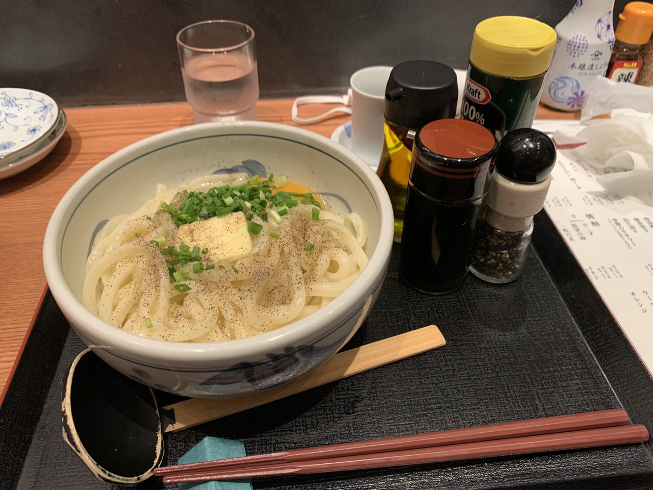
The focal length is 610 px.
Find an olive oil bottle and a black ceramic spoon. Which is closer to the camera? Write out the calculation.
Olive oil bottle: at (407, 117), depth ≈ 36.6 cm
Black ceramic spoon: at (137, 422), depth ≈ 30.7 cm
Compare the depths: 30.7 < 36.6
Closer: black ceramic spoon
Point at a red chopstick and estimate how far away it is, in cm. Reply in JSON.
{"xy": [431, 454], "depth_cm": 29.4}
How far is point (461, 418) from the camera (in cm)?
31.8
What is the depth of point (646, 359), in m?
0.339
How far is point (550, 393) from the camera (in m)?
0.328
